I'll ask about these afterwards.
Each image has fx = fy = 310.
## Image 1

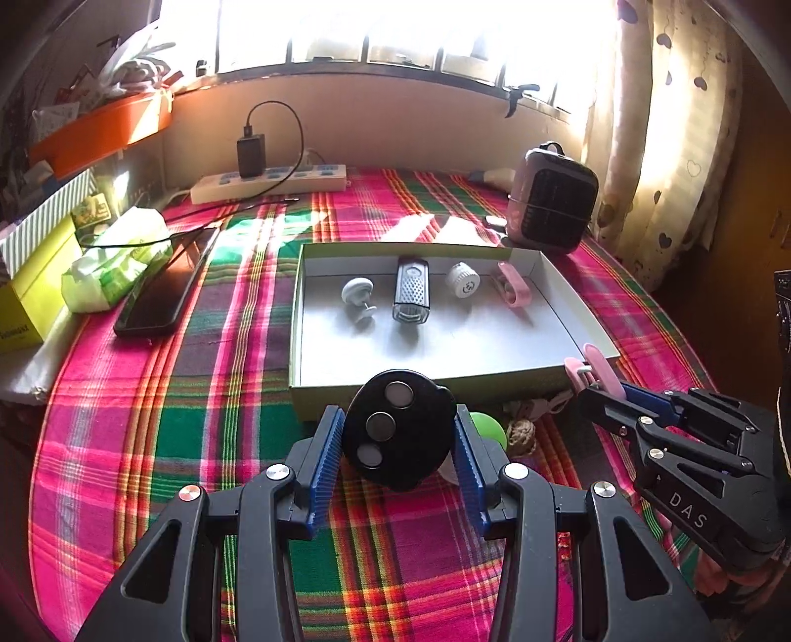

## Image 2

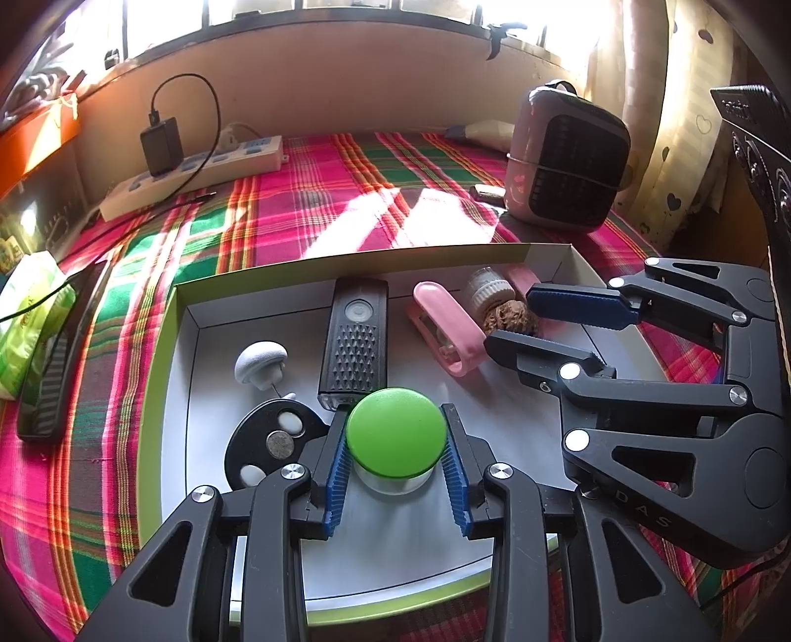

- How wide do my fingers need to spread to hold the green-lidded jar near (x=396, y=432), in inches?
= 1.3
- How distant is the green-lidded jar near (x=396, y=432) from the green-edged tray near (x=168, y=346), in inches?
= 4.3
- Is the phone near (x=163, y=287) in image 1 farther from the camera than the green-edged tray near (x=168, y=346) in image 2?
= yes
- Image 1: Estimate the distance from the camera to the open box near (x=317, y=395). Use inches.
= 6.0
